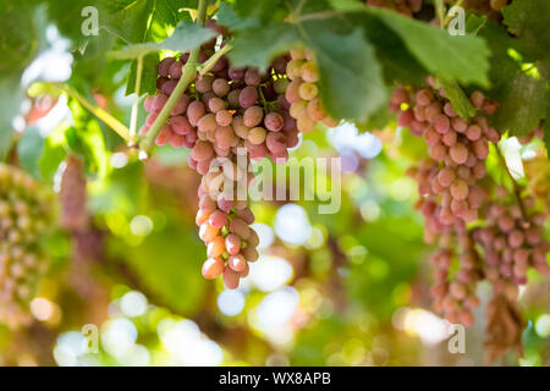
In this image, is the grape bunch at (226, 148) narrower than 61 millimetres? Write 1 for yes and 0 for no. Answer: 0
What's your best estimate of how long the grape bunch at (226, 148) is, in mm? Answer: I'd say 250 millimetres.
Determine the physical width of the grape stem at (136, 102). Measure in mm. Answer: Around 5 millimetres, I'd say.
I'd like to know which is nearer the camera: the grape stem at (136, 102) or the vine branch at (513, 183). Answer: The closer one is the grape stem.
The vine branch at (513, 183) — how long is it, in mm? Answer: It's 98 millimetres long.
